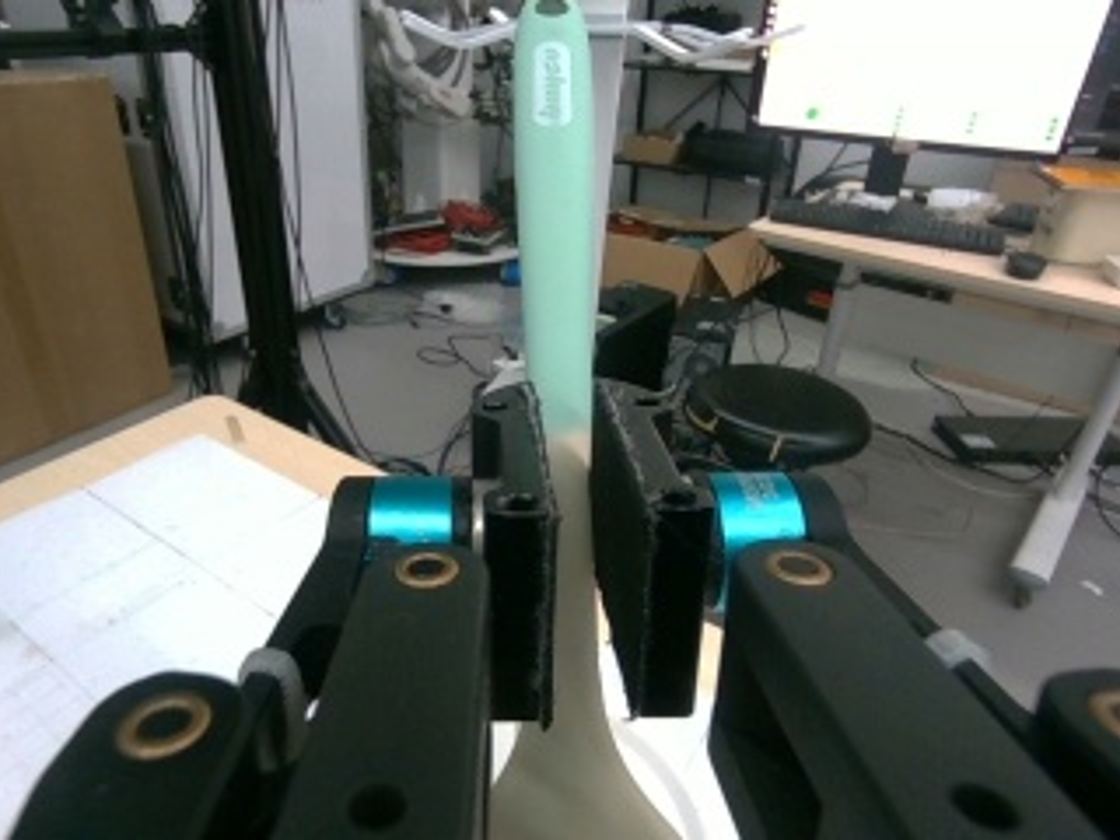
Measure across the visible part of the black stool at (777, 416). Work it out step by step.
True size ≈ 28.9 cm
Endpoints: (687, 416), (866, 416)
Apparent size = 866 − 687 = 179 px
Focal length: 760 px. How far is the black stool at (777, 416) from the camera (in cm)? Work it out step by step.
Depth = focal length × true size ÷ apparent size = 760 × 28.9 ÷ 179 = 122.7 cm
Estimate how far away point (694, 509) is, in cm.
7.5
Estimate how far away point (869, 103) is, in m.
1.53
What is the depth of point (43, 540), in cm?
67.2
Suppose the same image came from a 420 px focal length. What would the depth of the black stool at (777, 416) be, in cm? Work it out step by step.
Depth = focal length × true size ÷ apparent size = 420 × 28.9 ÷ 179 = 67.8 cm
